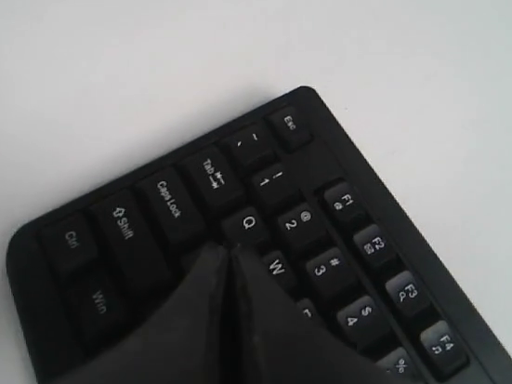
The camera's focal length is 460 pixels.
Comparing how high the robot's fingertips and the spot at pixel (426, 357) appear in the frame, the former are higher.
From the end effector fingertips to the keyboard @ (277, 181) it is 7 cm.
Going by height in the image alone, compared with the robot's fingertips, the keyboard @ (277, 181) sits higher.
